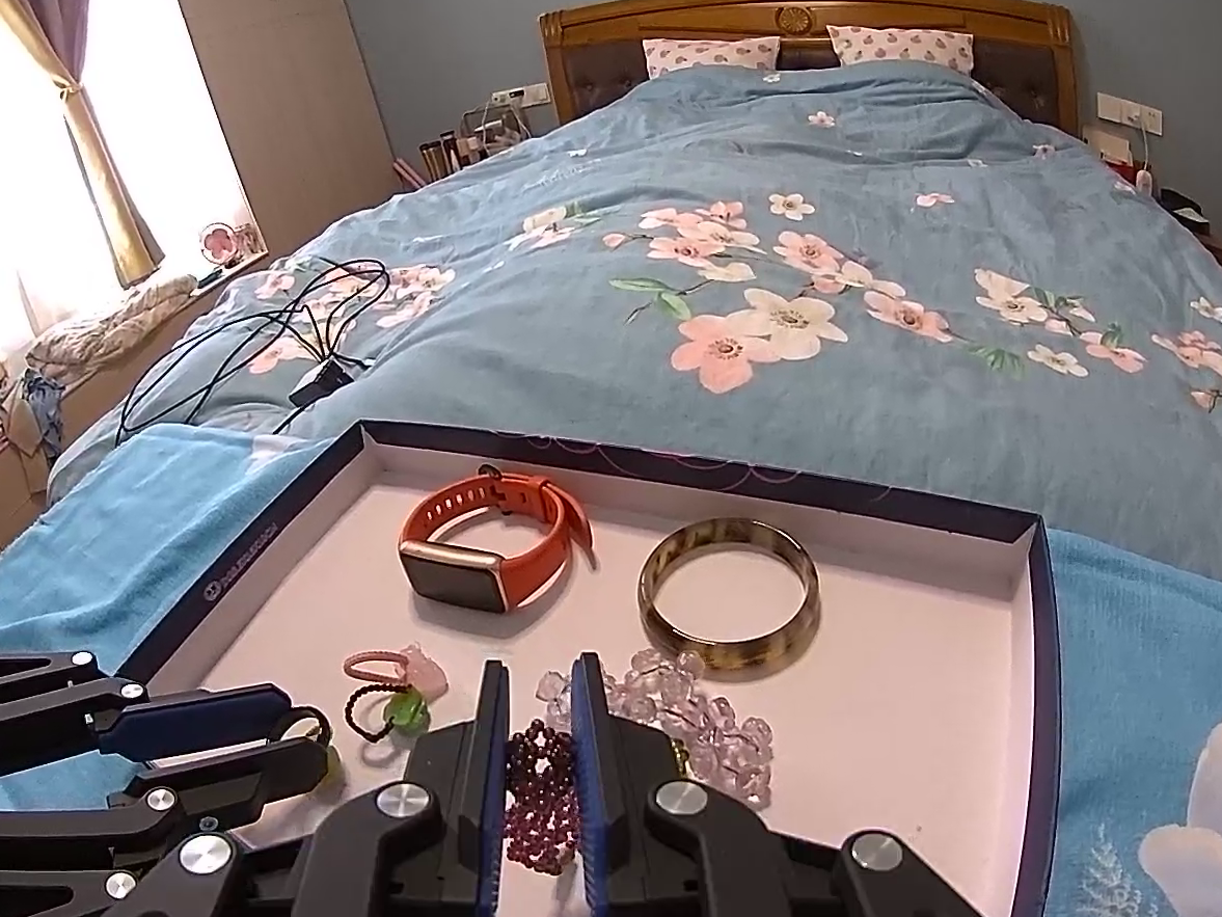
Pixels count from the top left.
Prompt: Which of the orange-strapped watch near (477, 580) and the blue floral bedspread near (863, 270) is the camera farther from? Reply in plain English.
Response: Measured from the camera, the farther of the orange-strapped watch near (477, 580) and the blue floral bedspread near (863, 270) is the blue floral bedspread.

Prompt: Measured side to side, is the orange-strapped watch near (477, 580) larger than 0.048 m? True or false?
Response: True.

